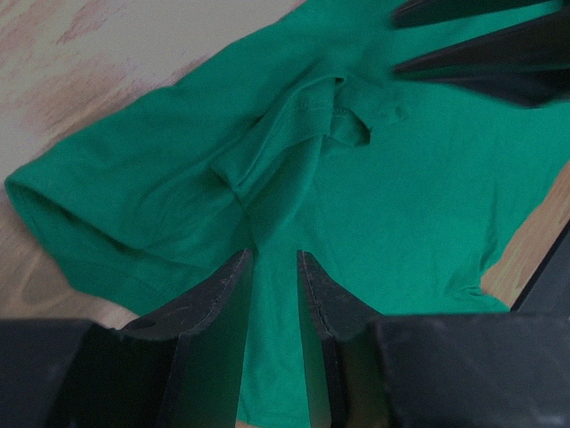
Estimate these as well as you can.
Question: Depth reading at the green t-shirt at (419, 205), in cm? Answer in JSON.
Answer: {"value_cm": 30.2}

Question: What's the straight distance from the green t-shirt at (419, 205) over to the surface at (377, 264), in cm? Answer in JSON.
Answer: {"value_cm": 6.4}

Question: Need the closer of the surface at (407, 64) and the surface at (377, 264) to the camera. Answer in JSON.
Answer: {"value": "surface at (407, 64)"}

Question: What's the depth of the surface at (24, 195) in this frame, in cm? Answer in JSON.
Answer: {"value_cm": 15.2}

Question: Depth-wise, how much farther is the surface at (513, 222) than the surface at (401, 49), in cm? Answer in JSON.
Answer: {"value_cm": 12.3}

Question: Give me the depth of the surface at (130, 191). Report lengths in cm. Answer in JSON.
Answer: {"value_cm": 17.3}

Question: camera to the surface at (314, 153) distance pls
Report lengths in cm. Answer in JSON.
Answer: {"value_cm": 20.2}

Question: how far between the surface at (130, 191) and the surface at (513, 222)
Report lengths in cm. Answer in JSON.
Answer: {"value_cm": 38.8}

